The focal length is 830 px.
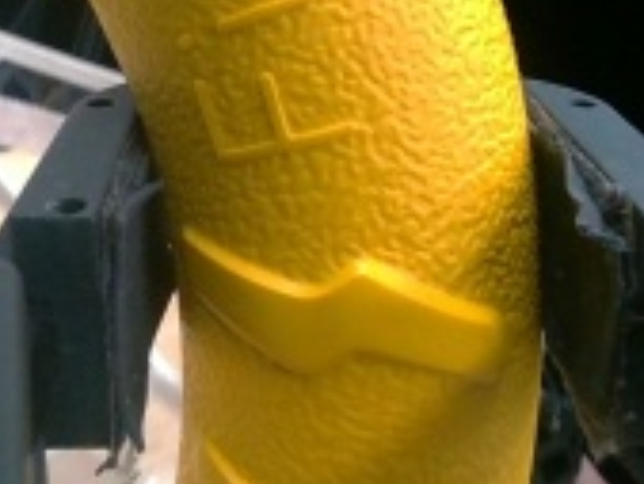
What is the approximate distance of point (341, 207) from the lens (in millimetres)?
83

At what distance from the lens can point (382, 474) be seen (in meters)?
0.090

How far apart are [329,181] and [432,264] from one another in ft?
0.045

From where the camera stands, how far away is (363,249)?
84mm

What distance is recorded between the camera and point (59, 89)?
1.419 ft

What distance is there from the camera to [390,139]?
0.083 m

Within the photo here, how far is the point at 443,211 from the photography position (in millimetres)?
85

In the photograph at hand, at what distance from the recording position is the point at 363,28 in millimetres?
79

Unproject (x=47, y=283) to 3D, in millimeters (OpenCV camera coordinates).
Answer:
(-26, 4, 79)

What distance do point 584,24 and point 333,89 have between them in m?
1.243

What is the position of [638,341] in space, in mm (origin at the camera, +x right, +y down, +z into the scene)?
(30, 9, 83)

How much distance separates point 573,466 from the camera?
478 millimetres

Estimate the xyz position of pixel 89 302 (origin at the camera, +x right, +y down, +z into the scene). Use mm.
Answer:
(-23, 6, 80)

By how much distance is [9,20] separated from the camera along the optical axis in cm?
182.3
